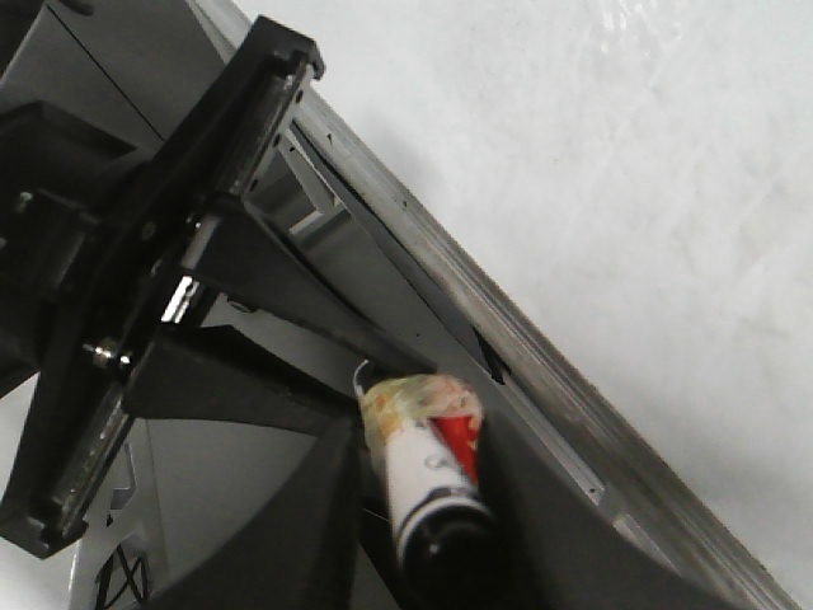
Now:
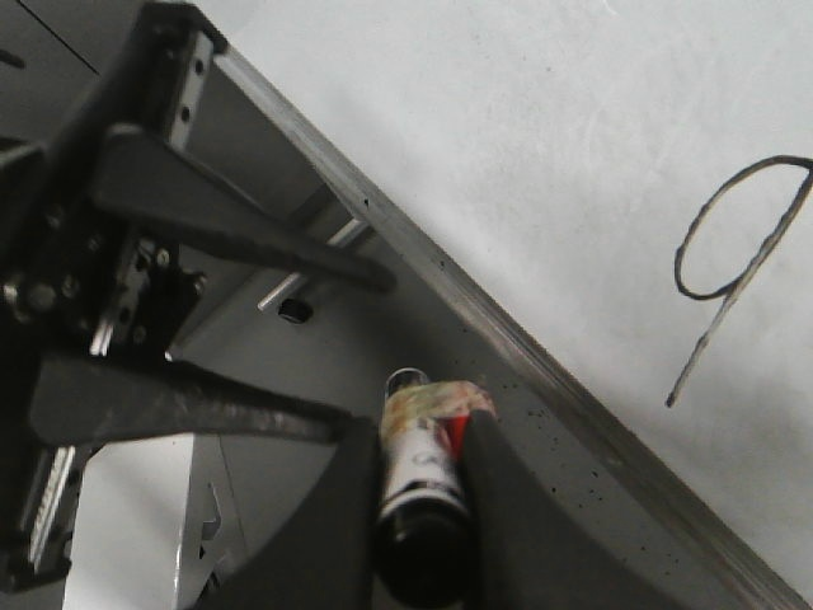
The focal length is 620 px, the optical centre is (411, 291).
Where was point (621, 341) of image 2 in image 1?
[592, 284]
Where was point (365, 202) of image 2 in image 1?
[328, 137]
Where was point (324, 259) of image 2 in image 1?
moved
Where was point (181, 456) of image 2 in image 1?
hidden
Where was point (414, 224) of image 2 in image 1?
[379, 161]
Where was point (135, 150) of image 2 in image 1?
moved
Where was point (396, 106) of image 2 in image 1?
[373, 30]
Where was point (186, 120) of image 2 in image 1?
moved
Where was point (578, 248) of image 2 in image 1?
[555, 181]
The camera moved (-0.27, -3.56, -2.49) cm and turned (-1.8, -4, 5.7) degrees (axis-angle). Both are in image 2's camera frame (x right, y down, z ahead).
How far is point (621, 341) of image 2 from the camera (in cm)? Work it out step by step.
Match in image 1: (592, 284)
Lens distortion: small
Without the rotation = (592, 284) rotated by (1.8, 4, -5.7) degrees = (638, 244)
Shift in y = 244 − 341 = -97 px
Pixels from centre = 244 − 291 = -47 px
Depth = (focal length × move down − pixels from centre × move ahead) ÷ shift = (620 × (-3.56) − (-47) × (-2.49)) ÷ (-97) = (-2207.2 − 117.03) ÷ (-97) = -2324.23 ÷ (-97) = 24.0 cm
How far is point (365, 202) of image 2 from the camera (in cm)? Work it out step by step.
Match in image 1: (328, 137)
Lens distortion: small
Without the rotation = (328, 137) rotated by (1.8, 4, -5.7) degrees = (355, 124)
Shift in y = 124 − 202 = -78 px
Pixels from centre = 124 − 291 = -167 px
Depth = (focal length × move down − pixels from centre × move ahead) ÷ shift = (620 × (-3.56) − (-167) × (-2.49)) ÷ (-78) = (-2207.2 − 415.83) ÷ (-78) = -2623.03 ÷ (-78) = 33.6 cm
